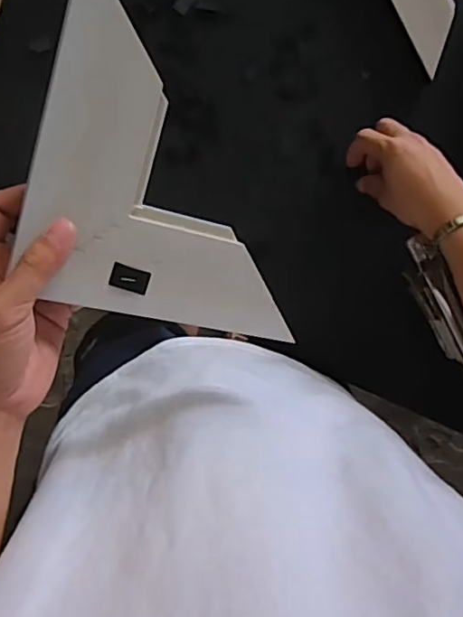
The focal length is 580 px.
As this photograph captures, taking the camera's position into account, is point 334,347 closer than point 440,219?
No

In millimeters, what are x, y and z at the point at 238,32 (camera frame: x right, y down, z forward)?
(7, -294, 598)

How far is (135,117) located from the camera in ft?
1.09

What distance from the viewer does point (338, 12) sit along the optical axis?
0.58 m

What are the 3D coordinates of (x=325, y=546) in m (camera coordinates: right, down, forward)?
(0.048, 0.122, 0.309)

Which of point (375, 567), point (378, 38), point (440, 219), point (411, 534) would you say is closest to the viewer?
point (375, 567)

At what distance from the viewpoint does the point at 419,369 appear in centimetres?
63.3

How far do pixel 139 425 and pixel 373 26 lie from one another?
454mm

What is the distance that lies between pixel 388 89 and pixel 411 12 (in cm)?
7.6

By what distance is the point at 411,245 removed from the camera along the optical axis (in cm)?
54.7

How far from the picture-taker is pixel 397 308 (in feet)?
2.07

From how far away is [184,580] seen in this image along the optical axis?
0.28 m

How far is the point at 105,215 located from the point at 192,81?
329 mm

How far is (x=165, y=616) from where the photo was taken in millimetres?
267

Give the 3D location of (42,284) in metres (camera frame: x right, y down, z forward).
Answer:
(-0.106, -0.014, 0.324)

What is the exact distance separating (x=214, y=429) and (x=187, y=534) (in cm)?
10.0

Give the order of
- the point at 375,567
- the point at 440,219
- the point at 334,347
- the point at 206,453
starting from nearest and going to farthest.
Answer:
the point at 375,567 → the point at 206,453 → the point at 440,219 → the point at 334,347

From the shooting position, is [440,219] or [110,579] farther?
[440,219]

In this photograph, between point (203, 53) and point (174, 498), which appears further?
point (203, 53)

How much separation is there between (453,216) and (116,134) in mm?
306

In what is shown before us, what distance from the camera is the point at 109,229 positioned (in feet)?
1.14

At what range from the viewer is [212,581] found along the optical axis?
10.83 inches

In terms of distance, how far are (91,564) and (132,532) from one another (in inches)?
1.04
